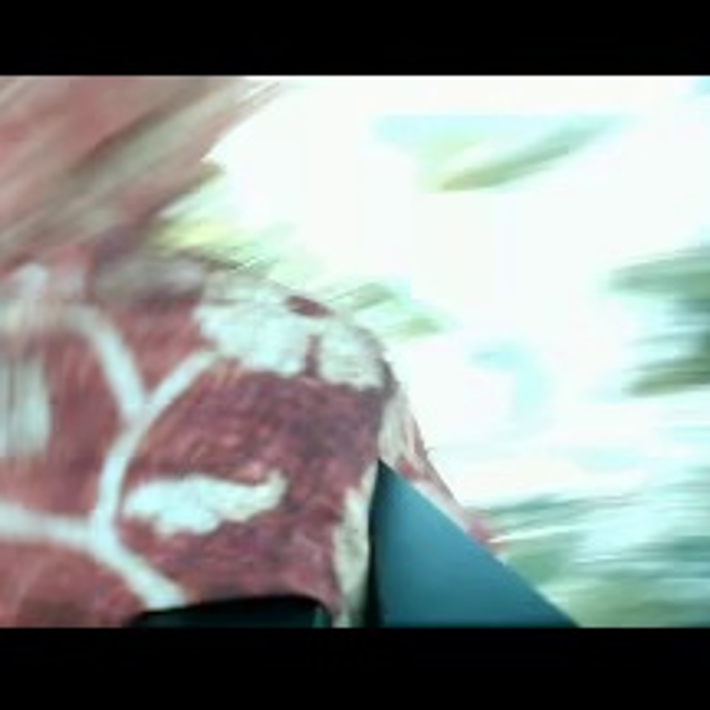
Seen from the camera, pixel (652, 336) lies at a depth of 0.349 metres.
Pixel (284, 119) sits 0.337 metres from the camera.
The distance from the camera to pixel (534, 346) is 0.343 metres.
